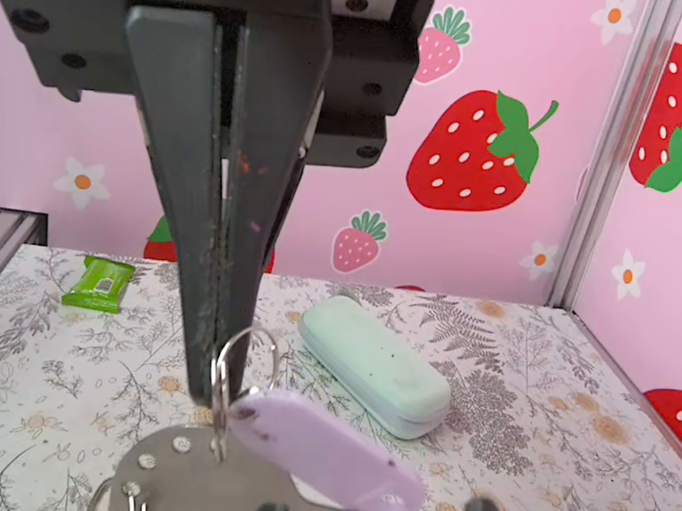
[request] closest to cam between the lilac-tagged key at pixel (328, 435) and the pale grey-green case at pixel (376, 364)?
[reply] the lilac-tagged key
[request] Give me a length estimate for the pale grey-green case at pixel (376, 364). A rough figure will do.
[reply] 172 mm
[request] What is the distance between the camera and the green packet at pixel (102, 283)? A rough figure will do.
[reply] 636 mm
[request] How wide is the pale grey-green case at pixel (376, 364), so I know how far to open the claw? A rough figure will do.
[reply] 69 mm
